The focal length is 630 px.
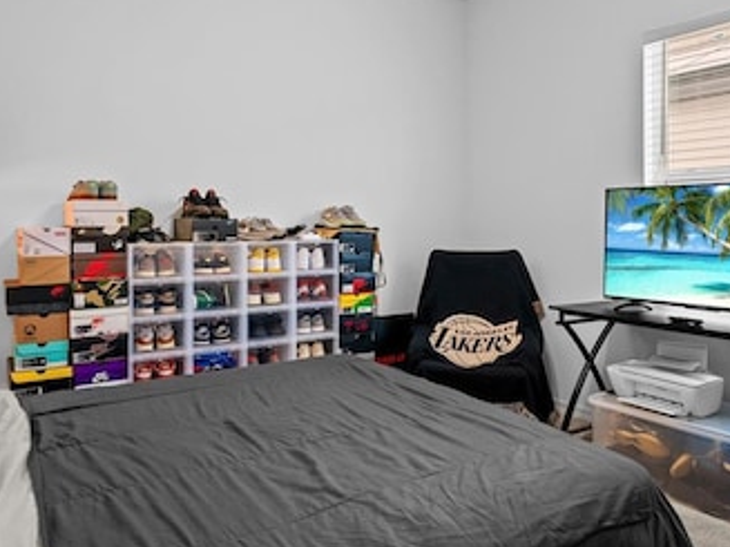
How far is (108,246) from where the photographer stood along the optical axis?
2.87 metres

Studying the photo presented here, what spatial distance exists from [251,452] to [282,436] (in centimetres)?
12

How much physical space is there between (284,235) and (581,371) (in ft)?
6.01

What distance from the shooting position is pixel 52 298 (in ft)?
9.06

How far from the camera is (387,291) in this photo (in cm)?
416

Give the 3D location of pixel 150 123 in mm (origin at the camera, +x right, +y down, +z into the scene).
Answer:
(-1140, -800, 3213)

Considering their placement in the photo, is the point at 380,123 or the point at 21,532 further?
the point at 380,123

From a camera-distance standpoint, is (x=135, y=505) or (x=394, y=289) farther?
(x=394, y=289)

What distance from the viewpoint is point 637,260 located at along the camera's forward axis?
3065mm

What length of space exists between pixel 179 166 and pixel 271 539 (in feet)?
8.11

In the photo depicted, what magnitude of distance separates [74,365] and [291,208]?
1.46m

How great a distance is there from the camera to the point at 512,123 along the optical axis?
4058 millimetres

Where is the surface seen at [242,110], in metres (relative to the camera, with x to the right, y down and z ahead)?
(-0.71, -0.94, 3.49)

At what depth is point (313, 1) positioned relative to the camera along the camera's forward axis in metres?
3.68

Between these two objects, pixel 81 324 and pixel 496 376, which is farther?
pixel 496 376

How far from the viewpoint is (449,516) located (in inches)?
53.3

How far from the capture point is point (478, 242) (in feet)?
14.5

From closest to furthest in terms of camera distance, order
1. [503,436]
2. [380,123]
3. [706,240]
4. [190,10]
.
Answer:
[503,436] → [706,240] → [190,10] → [380,123]

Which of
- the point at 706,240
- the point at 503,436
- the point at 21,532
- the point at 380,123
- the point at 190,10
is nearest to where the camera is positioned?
the point at 21,532

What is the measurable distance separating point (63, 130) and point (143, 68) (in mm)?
528

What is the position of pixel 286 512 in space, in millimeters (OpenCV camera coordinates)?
(-164, 482, 1359)

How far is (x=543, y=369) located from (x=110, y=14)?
3.01 meters

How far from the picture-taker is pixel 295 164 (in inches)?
146
